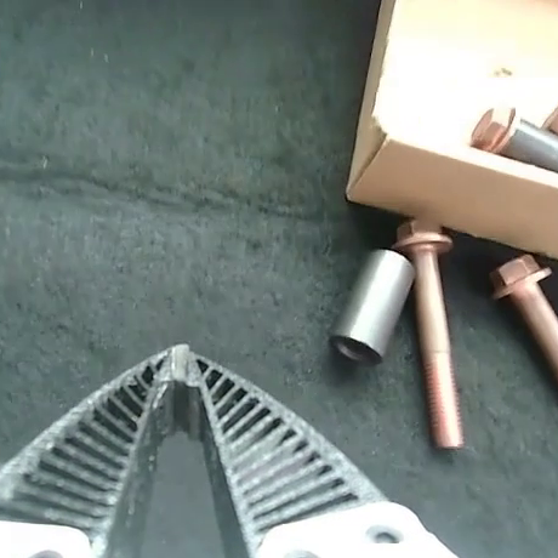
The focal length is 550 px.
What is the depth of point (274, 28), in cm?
24.8
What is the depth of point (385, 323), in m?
0.17
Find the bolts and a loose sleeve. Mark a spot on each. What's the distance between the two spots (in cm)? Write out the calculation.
Bolts: at (437, 341), depth ≈ 18.2 cm
Loose sleeve: at (374, 307), depth ≈ 17.6 cm
Difference in the image plane ≈ 2.5 cm
Depth difference = 18.2 - 17.6 = 0.6 cm
Distance = sqrt(difference in the image plane^2 + depth difference^2) = sqrt(2.5^2 + 0.6^2) = 2.6 cm
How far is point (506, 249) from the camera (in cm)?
20.8
